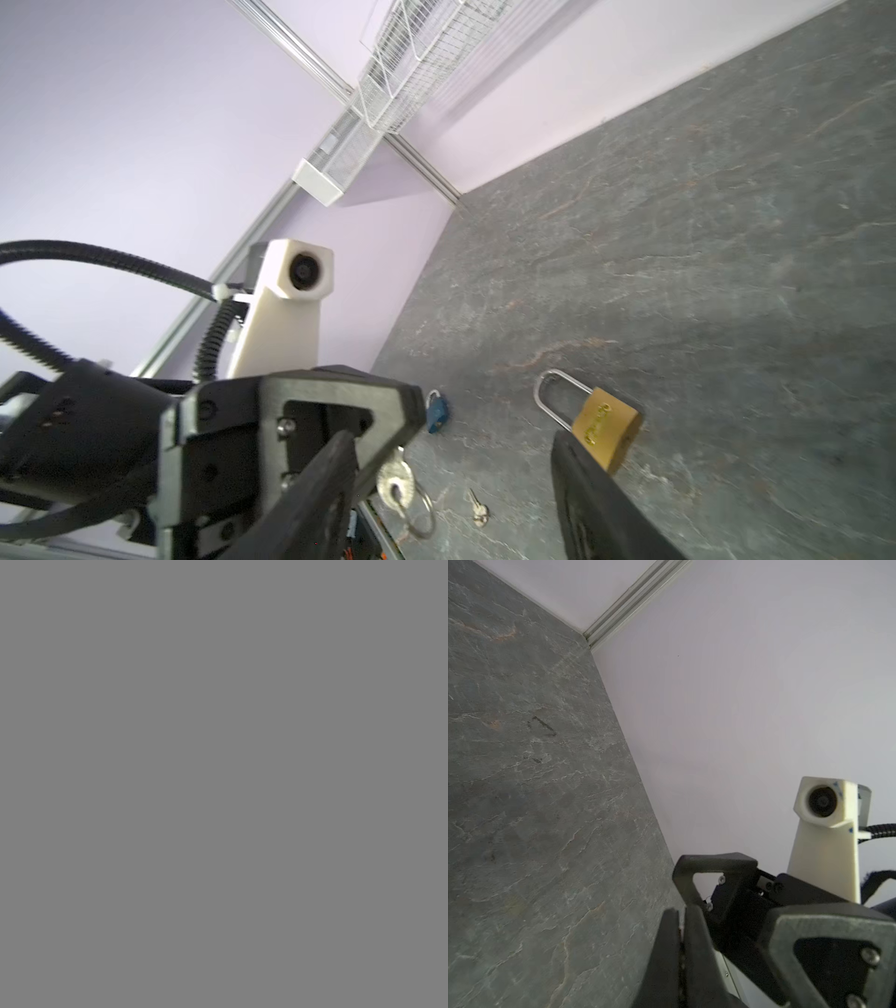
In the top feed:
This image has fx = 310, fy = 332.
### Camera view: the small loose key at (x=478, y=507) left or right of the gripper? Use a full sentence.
To center on the small loose key at (x=478, y=507), the arm must translate right.

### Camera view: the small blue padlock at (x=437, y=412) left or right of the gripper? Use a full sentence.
To center on the small blue padlock at (x=437, y=412), the arm must translate left.

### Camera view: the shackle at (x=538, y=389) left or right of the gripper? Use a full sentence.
To center on the shackle at (x=538, y=389), the arm must translate right.

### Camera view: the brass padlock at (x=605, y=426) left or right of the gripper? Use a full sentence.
To center on the brass padlock at (x=605, y=426), the arm must translate right.

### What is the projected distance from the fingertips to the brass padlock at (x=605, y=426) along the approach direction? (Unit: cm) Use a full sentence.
In the pointing direction, the distance still to close between the jaws and the brass padlock at (x=605, y=426) is 13.0 cm.

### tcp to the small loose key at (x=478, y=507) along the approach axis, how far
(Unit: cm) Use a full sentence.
Counting only the direction the gripper points, the small loose key at (x=478, y=507) is ahead of the jaw tips by 14.1 cm.

